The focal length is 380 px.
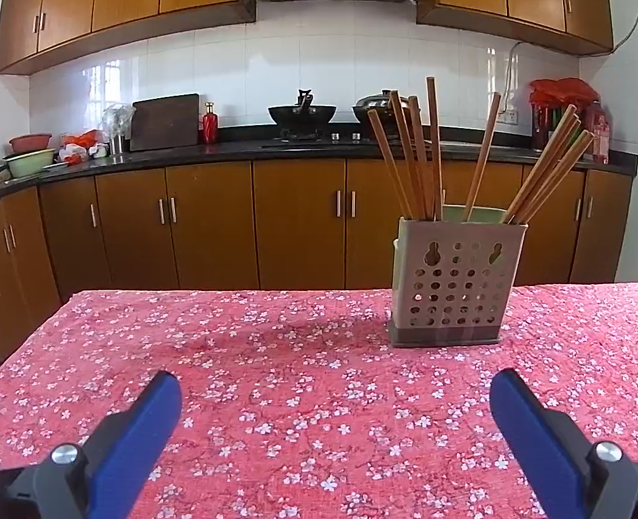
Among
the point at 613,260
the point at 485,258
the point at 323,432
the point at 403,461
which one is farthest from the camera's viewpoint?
the point at 613,260

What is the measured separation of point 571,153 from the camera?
26.7cm

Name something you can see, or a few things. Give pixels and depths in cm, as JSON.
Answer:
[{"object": "red floral cloth", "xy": [314, 422], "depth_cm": 28.3}, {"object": "dark counter", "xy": [278, 147], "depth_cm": 149.1}, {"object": "beige perforated utensil holder", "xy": [453, 282], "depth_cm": 35.6}]

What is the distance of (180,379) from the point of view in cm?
33.2

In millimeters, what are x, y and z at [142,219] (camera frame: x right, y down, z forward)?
(-775, -177, 1511)

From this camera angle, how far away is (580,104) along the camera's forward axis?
157.7cm

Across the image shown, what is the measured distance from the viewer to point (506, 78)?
1803mm

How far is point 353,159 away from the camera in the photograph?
1435 mm

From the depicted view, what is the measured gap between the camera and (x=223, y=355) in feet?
1.215

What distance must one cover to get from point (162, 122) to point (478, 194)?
164.4cm

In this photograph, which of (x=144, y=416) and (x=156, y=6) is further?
(x=156, y=6)

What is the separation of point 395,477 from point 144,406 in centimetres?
20.4

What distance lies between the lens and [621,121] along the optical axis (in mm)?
1449

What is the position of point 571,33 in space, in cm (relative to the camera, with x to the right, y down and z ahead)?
(129.7, -120.8, 136.2)

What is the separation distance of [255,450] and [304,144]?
4.665 feet

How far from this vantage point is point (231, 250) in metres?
1.562

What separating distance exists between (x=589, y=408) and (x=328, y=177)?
1.303m

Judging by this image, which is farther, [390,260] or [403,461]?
[390,260]
